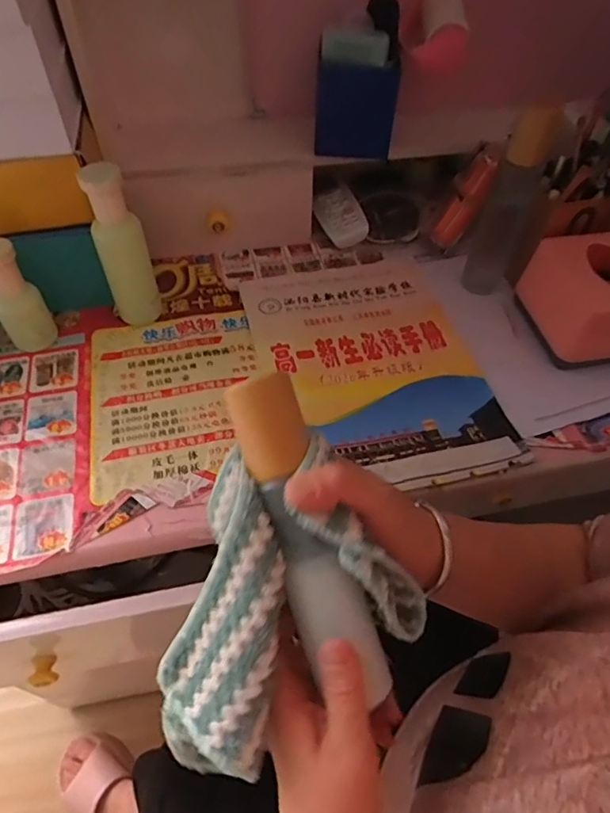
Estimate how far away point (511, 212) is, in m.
0.481
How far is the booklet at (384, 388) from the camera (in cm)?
51.7
